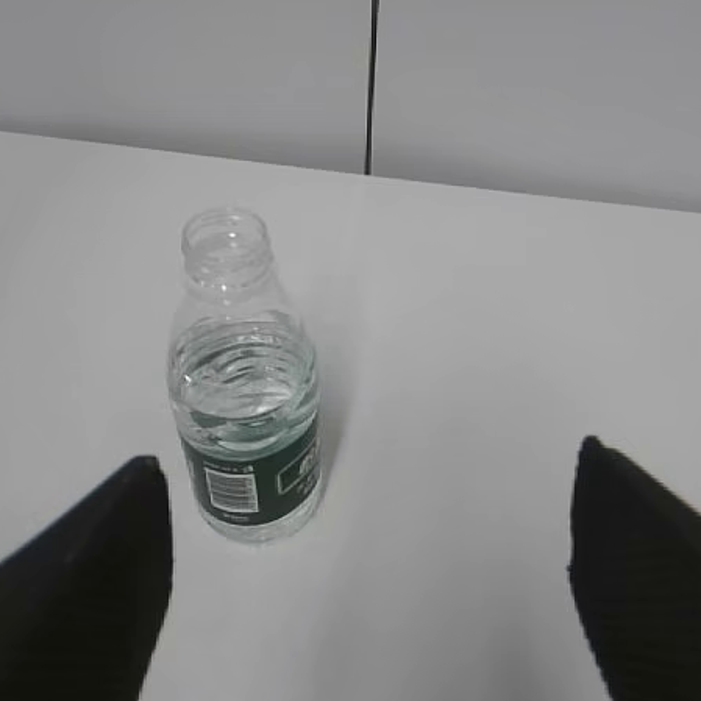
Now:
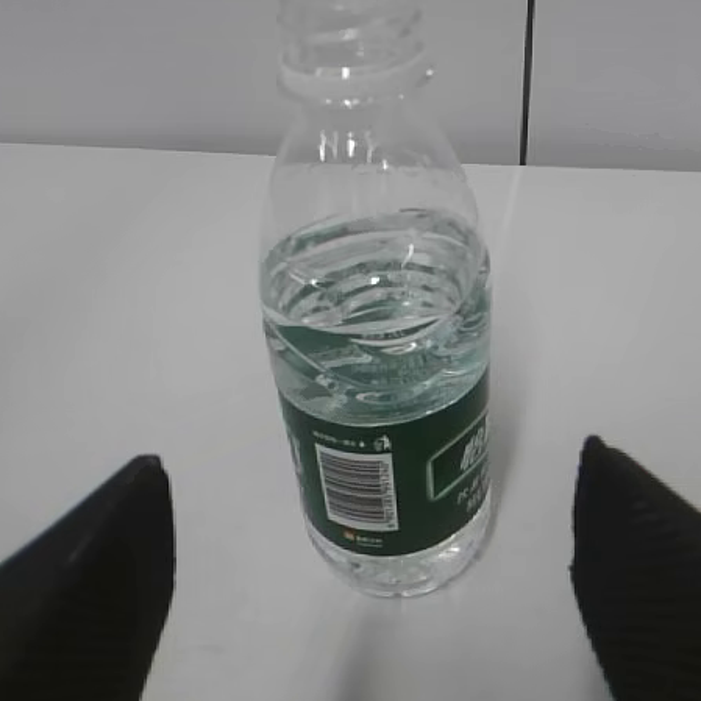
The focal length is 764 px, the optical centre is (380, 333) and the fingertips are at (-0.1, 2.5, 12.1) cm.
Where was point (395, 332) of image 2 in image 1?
[257, 414]
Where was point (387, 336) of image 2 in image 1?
[252, 417]
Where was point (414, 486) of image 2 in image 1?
[269, 488]
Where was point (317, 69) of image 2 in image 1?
[206, 282]
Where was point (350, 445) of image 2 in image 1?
[227, 470]
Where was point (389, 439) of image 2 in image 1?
[253, 466]
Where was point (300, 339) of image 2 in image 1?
[197, 416]
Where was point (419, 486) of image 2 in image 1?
[272, 488]
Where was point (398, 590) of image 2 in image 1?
[259, 541]
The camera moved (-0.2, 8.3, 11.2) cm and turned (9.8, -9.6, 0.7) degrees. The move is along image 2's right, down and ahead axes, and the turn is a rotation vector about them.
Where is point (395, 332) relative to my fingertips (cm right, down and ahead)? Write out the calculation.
Match in image 1: (257, 414)
Lens distortion: small
With the camera's turn undone = (257, 414) rotated by (-9.8, 9.6, -0.7) degrees = (386, 549)
Shift in y = 549 − 332 = 217 px
Pixels from centre = 549 − 333 = 216 px
Depth = (focal length × move down − pixels from centre × move ahead) ÷ shift = (764 × 8.3 − 216 × 11.2) ÷ 217 = (6341.2 − 2419.2) ÷ 217 = 3922 ÷ 217 = 18.1 cm
Right of the camera = (x − centre x) × depth ÷ focal length = (395 − 380) × 18.1 ÷ 764 = 0.4 cm
Down from the camera = (y − centre y) × depth ÷ focal length = (332 − 333) × 18.1 ÷ 764 = 0.0 cm
Offset = (right, down, depth) − fingertips = (0.4, 0.0, 18.1) − (-0.1, 2.5, 12.1) = (0.5, -2.5, 6.0) cm
Would closing now pinch that exact spot? no
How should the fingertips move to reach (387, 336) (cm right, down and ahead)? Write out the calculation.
Match in image 1: (252, 417)
Lens distortion: small
With the camera's turn undone = (252, 417) rotated by (-9.8, 9.6, -0.7) degrees = (381, 552)
Shift in y = 552 − 336 = 216 px
Pixels from centre = 552 − 333 = 219 px
Depth = (focal length × move down − pixels from centre × move ahead) ÷ shift = (764 × 8.3 − 219 × 11.2) ÷ 216 = (6341.2 − 2452.8) ÷ 216 = 3888.4 ÷ 216 = 18.0 cm
Right of the camera = (x − centre x) × depth ÷ focal length = (387 − 380) × 18.0 ÷ 764 = 0.2 cm
Down from the camera = (y − centre y) × depth ÷ focal length = (336 − 333) × 18.0 ÷ 764 = 0.1 cm
Offset = (right, down, depth) − fingertips = (0.2, 0.1, 18.0) − (-0.1, 2.5, 12.1) = (0.3, -2.4, 5.9) cm
Would closing now pinch that exact spot? no
